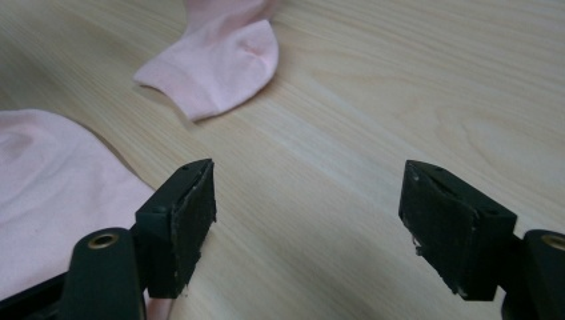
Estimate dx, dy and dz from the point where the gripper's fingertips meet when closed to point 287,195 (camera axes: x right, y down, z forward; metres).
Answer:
(-0.006, 0.009, 0.031)

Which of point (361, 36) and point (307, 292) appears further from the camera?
point (361, 36)

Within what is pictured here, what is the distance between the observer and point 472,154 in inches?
5.63

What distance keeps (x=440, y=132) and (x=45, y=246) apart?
0.662ft

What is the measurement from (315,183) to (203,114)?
8.1 centimetres

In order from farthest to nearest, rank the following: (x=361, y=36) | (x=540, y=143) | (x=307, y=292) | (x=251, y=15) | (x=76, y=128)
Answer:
(x=251, y=15) > (x=361, y=36) > (x=76, y=128) > (x=540, y=143) > (x=307, y=292)

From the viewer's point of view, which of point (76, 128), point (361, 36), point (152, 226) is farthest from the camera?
point (361, 36)

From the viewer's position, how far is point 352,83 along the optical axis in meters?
0.17

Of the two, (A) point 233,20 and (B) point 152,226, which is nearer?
(B) point 152,226

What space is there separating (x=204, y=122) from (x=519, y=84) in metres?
0.18

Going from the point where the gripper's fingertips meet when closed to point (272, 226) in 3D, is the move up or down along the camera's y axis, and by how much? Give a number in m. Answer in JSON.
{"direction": "down", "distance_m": 0.023}

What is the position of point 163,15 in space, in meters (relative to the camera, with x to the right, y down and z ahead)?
(-0.094, -0.116, 0.230)

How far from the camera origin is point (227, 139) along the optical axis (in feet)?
0.54

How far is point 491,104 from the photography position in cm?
15.5

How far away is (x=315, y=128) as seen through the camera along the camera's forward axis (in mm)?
161

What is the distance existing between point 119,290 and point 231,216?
0.09m

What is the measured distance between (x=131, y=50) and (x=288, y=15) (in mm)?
119

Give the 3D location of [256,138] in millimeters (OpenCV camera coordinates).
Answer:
(-14, -13, 162)

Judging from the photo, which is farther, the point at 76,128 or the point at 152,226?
the point at 76,128

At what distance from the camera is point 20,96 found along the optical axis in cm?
20.2

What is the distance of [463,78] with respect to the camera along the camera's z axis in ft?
0.55

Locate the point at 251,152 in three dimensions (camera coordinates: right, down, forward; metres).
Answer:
(-0.016, -0.004, 0.158)

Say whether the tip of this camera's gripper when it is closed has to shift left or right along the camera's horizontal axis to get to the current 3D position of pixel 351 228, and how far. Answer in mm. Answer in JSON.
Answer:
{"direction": "right", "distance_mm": 23}

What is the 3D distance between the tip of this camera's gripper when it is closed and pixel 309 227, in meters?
0.03

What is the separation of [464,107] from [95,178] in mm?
201

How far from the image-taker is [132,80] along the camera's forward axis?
0.645 ft

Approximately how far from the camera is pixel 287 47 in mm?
195
